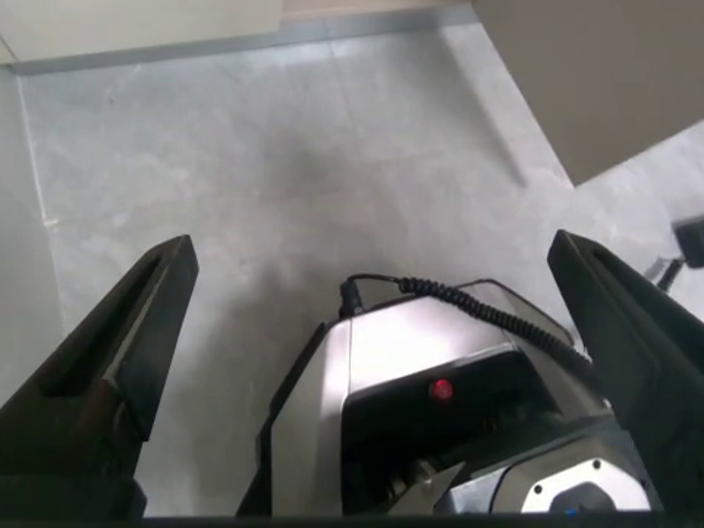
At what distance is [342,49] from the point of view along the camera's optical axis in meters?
0.98

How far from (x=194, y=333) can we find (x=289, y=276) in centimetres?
19.4

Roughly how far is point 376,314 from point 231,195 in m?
0.41

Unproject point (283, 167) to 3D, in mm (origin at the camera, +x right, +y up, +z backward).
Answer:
(-131, 181, -906)

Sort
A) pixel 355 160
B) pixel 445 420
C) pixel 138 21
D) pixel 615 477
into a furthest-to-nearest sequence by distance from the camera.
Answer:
1. pixel 355 160
2. pixel 138 21
3. pixel 445 420
4. pixel 615 477

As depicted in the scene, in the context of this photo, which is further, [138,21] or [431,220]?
[431,220]

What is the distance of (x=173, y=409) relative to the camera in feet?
2.59

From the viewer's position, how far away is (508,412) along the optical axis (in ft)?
2.05

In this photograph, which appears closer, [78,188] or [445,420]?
[445,420]

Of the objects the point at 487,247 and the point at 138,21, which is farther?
the point at 487,247

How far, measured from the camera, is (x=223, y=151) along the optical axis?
0.88 metres

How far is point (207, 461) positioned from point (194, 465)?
0.072 ft

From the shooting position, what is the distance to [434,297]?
644mm

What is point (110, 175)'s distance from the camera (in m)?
0.82

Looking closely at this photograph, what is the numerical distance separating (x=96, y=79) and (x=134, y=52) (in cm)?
8.5

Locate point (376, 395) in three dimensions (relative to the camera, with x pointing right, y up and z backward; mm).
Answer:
(29, -164, -596)

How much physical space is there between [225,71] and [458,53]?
0.50 metres

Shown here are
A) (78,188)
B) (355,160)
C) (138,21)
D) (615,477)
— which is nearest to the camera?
(615,477)

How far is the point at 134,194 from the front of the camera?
0.83m

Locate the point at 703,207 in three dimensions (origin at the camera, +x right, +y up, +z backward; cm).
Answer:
(81.9, 13.2, -113.2)

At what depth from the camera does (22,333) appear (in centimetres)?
63.1

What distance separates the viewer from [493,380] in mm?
639

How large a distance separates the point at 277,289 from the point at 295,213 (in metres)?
0.15
